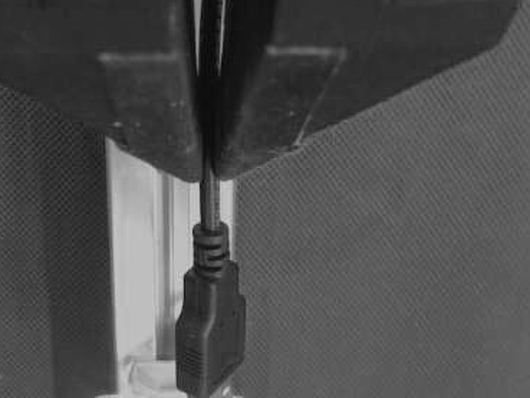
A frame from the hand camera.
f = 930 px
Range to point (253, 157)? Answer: 133 mm
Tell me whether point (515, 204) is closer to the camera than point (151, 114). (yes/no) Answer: no
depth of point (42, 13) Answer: 75 mm
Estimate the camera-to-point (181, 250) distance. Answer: 226 mm
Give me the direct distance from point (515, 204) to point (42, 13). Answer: 189 mm
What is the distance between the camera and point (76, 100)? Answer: 99 mm
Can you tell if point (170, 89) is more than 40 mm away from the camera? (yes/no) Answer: yes
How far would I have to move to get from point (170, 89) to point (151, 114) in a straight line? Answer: 11 mm
